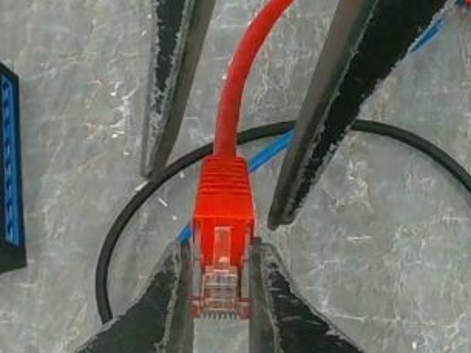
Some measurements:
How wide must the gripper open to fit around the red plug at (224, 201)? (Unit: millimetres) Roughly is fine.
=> Approximately 12 mm.
